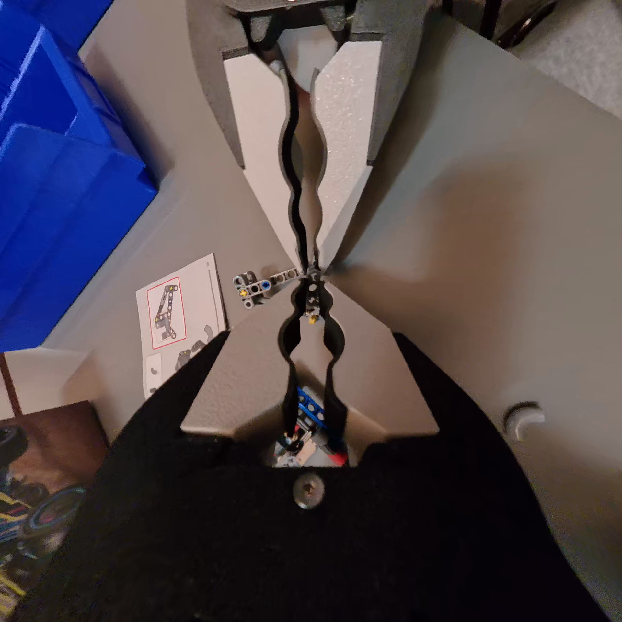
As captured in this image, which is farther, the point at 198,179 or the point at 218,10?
the point at 198,179

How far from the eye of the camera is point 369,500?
0.159 feet

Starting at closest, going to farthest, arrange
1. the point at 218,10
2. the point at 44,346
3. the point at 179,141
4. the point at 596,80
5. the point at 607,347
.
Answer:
the point at 218,10 < the point at 607,347 < the point at 596,80 < the point at 179,141 < the point at 44,346

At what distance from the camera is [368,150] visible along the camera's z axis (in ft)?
0.378

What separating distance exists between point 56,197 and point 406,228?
266 mm

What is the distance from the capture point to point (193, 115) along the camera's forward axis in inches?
9.62

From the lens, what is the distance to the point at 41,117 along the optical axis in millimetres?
301

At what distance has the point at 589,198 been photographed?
0.132m

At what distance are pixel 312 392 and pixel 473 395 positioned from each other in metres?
0.098

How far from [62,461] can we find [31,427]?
41 mm

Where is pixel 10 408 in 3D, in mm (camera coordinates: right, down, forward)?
(-402, 131, 349)

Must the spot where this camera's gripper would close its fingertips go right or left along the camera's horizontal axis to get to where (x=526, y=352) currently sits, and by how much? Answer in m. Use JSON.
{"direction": "right", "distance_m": 0.115}

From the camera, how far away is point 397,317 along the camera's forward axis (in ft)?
0.543

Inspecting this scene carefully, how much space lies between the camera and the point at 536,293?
0.456ft

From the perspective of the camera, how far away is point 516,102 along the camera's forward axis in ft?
0.481

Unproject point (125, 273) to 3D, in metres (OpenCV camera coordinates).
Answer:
(-0.192, -0.039, 0.271)

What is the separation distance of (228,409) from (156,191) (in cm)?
26.7

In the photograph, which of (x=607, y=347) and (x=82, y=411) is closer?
(x=607, y=347)

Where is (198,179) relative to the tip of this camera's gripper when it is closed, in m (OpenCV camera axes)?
(-0.102, -0.105, 0.085)

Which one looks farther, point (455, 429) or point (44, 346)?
point (44, 346)

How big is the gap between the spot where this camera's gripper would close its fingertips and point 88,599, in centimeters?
13.2

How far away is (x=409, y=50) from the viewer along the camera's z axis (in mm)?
96

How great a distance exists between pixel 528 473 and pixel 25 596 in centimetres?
32.3

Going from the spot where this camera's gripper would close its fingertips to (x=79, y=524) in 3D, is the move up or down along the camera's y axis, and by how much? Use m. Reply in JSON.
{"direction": "down", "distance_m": 0.054}

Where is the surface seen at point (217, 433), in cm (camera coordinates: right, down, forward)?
(-2.3, 3.0, 6.4)

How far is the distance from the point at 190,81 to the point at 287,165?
213 mm

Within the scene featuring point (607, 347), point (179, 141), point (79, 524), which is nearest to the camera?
point (79, 524)
